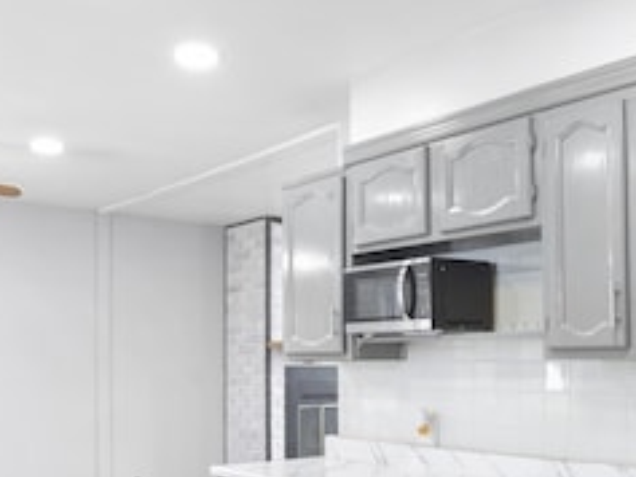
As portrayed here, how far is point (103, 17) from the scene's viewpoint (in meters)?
3.18

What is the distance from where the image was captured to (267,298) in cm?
673

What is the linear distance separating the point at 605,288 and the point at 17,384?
4.79 metres

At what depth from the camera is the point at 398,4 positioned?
3048 mm

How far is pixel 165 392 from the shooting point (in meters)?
6.78

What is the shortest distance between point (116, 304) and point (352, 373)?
3218mm

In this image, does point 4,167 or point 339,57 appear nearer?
point 339,57

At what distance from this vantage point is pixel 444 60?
3404 mm

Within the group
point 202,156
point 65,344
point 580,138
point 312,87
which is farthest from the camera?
point 65,344

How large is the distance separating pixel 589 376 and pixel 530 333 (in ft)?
0.86

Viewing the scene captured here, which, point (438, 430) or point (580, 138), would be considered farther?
point (438, 430)

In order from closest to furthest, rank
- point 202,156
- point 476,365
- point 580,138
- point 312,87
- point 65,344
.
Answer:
point 580,138 < point 476,365 < point 312,87 < point 202,156 < point 65,344

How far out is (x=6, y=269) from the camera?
622 cm

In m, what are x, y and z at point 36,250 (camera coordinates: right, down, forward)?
(-2.00, 0.12, 6.36)

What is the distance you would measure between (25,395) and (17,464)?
1.63ft

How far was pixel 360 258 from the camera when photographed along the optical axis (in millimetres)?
3526

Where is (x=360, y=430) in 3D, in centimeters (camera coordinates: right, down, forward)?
(20, 87, 381)

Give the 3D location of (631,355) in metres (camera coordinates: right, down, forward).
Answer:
(0.92, 0.34, 2.45)

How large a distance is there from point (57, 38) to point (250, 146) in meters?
1.67

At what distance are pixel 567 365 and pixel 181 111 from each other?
2.24m

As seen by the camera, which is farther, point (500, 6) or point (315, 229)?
point (315, 229)

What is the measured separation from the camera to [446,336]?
3276mm

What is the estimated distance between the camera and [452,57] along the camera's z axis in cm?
337
